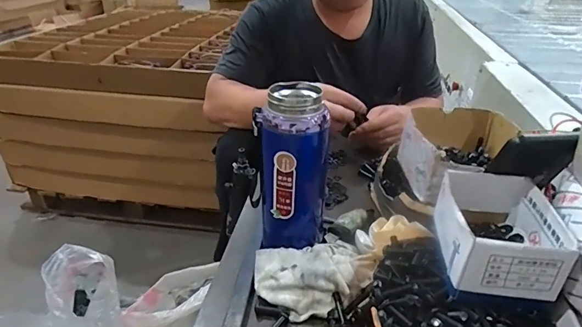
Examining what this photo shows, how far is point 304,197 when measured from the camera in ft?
1.654

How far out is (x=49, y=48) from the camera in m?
1.459

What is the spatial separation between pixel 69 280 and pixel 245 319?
2.770 feet

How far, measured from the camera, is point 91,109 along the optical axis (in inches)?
56.55

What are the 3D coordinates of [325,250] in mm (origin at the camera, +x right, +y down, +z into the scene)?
(41, 105, 484)

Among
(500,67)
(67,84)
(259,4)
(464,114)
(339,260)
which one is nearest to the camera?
(339,260)

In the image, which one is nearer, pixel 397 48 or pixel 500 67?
pixel 397 48

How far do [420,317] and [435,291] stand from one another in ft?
0.102

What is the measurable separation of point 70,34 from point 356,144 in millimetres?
1528

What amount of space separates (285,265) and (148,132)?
3.680 ft

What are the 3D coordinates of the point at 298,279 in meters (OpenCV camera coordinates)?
(0.009, 0.132, 0.456)

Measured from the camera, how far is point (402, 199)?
1.706ft

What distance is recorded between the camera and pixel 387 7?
0.966m

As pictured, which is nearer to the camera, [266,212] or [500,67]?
[266,212]

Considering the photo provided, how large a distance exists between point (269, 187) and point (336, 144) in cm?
43.6

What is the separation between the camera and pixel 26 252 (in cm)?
151.5

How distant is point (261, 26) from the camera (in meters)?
0.952

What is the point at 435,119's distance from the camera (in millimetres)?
627

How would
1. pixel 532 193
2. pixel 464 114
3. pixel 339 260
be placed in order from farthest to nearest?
1. pixel 464 114
2. pixel 339 260
3. pixel 532 193

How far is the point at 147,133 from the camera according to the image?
57.07 inches

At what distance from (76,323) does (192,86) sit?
0.782 meters

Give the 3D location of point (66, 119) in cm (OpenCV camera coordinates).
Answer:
(-80.6, -15.8, 144.3)
